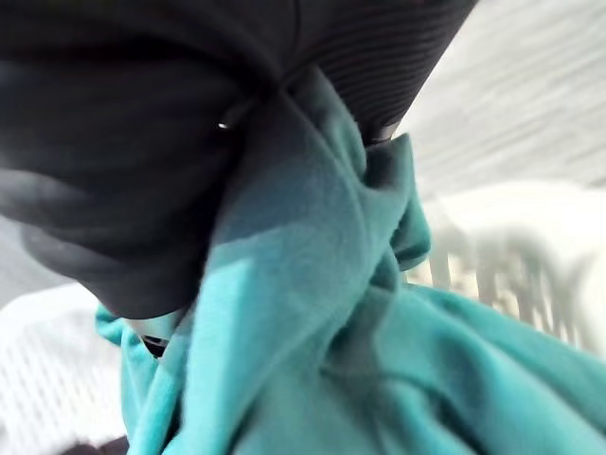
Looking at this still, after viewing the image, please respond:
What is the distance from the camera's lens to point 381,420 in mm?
62

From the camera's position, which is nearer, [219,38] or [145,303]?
[219,38]

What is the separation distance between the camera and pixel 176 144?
0.168ft

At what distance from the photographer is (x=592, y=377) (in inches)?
2.65

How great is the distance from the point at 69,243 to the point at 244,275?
3.8 cm

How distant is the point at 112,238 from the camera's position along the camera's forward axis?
6.1cm

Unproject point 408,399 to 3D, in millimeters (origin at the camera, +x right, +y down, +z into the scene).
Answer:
(26, 36, 64)

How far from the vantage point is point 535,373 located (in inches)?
2.70

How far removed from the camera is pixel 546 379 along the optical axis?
2.68 inches

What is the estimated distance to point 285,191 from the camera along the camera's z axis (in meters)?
0.062

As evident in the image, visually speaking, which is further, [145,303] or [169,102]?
[145,303]

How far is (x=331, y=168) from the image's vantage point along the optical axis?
0.064 m

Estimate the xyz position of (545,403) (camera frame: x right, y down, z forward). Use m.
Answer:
(0.054, 0.035, 0.060)

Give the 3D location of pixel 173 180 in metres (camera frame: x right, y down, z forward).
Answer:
(-0.023, -0.011, 0.056)

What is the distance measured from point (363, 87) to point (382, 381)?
0.072 metres

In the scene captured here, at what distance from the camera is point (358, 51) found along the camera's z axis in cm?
6.3

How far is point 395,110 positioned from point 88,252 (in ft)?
0.290

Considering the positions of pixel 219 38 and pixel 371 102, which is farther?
pixel 371 102

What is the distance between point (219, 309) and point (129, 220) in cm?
2.5

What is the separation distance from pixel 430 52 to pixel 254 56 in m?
0.044

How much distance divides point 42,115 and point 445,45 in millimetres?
81
